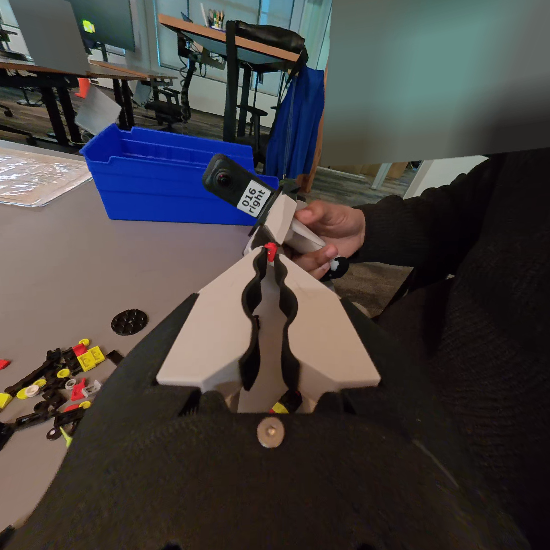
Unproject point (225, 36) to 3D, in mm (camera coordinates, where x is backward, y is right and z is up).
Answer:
(-1188, -254, 1226)

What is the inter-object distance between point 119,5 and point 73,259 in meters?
6.14

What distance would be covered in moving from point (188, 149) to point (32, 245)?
0.34 meters

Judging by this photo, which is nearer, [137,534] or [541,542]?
[137,534]

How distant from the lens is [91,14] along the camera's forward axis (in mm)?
3859

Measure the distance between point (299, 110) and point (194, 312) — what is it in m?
1.96

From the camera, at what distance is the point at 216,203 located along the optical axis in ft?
1.32

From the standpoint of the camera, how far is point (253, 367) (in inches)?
2.81

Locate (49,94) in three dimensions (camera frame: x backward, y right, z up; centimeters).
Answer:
(-211.4, -206.1, 165.4)

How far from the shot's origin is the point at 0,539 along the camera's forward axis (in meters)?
0.12

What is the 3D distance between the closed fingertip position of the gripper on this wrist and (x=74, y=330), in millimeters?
215

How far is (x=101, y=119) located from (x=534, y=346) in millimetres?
3413

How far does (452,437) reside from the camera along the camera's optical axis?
0.174 ft

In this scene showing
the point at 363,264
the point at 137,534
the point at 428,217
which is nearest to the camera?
the point at 137,534

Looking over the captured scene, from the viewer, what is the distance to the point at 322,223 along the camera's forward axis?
0.927 ft

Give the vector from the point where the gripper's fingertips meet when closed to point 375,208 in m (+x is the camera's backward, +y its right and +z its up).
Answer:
(-0.201, 0.153, 0.088)

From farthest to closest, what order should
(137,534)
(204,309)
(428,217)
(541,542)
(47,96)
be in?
(47,96) → (428,217) → (541,542) → (204,309) → (137,534)

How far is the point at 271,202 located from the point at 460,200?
0.30 metres

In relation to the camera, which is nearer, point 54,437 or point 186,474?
point 186,474

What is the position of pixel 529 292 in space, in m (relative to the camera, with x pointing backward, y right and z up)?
(-0.173, 0.190, -0.013)

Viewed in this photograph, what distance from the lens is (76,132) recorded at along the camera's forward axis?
247.5cm

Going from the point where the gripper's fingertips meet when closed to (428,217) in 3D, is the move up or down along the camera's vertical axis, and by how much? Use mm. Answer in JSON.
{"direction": "up", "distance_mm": 75}

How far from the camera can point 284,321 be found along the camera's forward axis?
284 mm

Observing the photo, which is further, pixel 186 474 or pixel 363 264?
pixel 363 264

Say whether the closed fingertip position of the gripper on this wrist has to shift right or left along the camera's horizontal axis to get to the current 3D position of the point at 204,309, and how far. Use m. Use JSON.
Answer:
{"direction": "left", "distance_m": 0.027}

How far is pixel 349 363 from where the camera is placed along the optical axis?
69mm

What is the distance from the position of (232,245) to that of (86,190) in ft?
0.99
